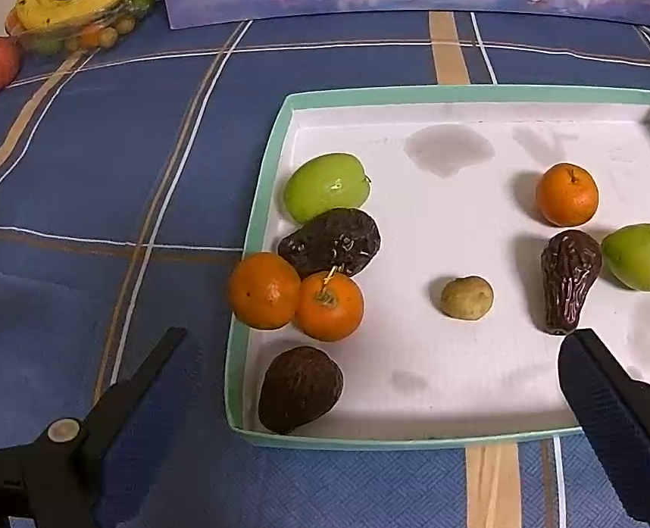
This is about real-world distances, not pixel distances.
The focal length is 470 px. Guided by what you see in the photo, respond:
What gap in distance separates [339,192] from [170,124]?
0.613ft

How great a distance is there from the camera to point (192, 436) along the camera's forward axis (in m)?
0.224

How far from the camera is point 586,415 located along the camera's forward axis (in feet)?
0.284

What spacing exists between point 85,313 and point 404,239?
207mm

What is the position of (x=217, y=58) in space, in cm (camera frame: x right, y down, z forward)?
(-10.6, -19.0, 40.2)

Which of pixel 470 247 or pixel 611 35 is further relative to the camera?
pixel 611 35

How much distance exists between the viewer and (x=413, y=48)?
37.2 centimetres

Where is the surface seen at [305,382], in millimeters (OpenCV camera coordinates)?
(-9, 53, 204)

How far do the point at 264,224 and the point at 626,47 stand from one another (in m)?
0.393

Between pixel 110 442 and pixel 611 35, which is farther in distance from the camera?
pixel 611 35

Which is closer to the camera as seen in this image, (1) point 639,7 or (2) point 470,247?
(2) point 470,247

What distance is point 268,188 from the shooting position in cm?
28.0

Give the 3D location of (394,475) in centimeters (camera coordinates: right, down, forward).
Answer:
(3.0, 10.0, 20.2)

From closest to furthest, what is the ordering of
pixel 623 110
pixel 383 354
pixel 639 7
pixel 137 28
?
pixel 383 354 → pixel 623 110 → pixel 639 7 → pixel 137 28

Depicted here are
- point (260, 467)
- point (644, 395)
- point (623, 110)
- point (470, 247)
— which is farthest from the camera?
point (623, 110)

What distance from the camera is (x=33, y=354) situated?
258mm

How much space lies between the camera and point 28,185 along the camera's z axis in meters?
0.348

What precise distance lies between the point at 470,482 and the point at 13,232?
366 millimetres

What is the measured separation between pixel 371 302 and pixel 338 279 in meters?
0.031

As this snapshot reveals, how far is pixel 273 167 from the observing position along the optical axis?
0.288 meters

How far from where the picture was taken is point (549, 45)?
361mm

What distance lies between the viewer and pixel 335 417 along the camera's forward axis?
220mm

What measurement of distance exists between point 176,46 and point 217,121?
0.161m
